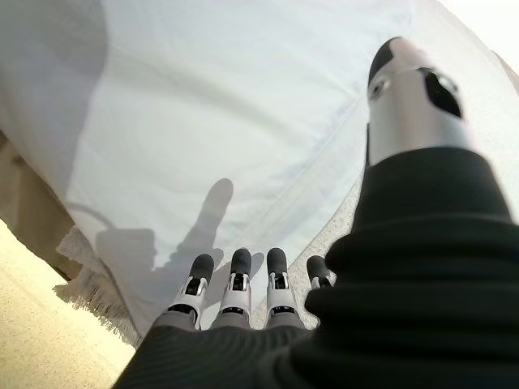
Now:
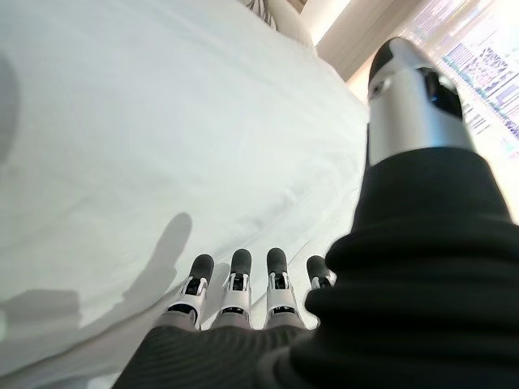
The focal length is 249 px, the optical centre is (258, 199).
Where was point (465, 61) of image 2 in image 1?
out of view
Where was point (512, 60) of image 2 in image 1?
out of view
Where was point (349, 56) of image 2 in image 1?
out of view
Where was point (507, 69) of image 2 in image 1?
out of view
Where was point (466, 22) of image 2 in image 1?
out of view
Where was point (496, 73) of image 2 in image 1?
out of view
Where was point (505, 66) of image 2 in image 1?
out of view
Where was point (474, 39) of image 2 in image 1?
out of view
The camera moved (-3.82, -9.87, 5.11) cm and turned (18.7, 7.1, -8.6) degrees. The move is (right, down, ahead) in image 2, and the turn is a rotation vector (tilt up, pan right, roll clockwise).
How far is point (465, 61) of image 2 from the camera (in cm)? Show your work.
In image 1: out of view, so can't triangulate
Estimated depth ≈ 152.3 cm
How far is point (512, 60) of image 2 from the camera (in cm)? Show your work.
In image 1: out of view, so can't triangulate
Estimated depth ≈ 139.1 cm
